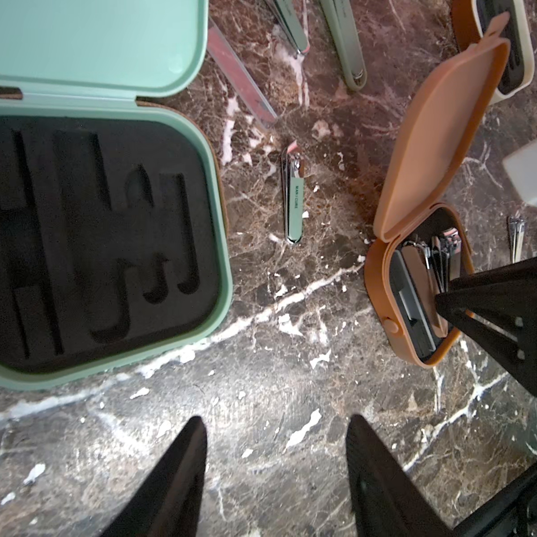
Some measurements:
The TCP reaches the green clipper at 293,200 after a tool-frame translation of 1.3 cm to the right, 3.4 cm up and 12.5 cm forward.
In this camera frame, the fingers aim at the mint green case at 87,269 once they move up.
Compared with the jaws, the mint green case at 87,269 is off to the left.
